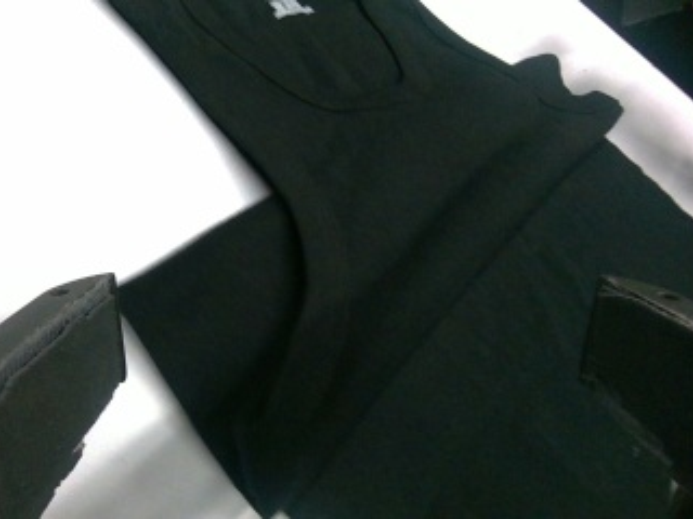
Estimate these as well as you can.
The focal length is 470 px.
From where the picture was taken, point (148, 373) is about 14 cm away.
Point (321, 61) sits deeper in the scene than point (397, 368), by 7 cm.
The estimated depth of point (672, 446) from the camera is 8 cm.
